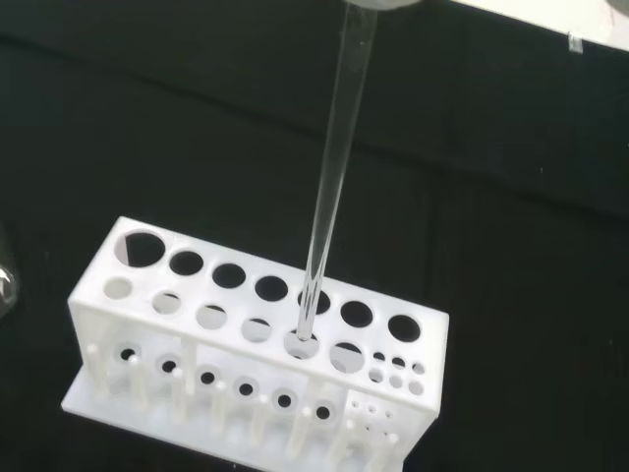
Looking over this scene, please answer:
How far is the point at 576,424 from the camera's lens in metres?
0.463

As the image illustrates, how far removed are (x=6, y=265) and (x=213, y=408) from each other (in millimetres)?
204

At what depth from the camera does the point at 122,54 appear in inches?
25.31

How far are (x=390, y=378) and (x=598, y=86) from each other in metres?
0.591

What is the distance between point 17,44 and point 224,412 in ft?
1.525

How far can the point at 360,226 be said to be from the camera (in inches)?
21.68

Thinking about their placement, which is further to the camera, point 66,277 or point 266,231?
point 266,231

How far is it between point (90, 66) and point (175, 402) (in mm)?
396

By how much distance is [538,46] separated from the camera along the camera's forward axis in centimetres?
80.9

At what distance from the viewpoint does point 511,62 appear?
2.533ft

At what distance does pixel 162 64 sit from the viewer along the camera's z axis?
645 mm

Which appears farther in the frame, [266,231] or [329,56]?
[329,56]

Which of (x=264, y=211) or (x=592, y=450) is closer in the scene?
(x=592, y=450)

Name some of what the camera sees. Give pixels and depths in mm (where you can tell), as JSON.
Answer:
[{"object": "rod", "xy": [333, 186]}, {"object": "rack", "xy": [247, 344], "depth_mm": 353}]

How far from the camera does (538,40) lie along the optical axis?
2.687ft

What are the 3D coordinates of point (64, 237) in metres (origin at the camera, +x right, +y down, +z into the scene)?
(-0.204, 0.001, 0.487)

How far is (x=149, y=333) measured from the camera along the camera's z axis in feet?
1.438

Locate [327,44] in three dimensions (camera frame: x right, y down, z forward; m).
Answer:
(0.012, -0.231, 0.724)
